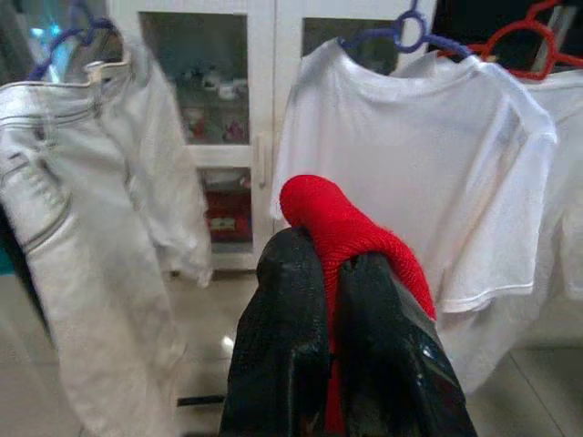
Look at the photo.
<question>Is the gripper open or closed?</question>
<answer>The gripper is closed on a piece of red fabric.</answer>
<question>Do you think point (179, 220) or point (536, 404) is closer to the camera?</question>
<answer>Point (179, 220)</answer>
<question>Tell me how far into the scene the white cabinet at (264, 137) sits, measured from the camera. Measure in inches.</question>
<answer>Approx. 37.1 inches</answer>
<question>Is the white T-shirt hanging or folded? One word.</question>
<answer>Hanging</answer>
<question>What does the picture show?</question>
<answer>A black gripper holds a red knitted item in front of white clothes on hangers, with a white glass-doored cabinet behind them.</answer>
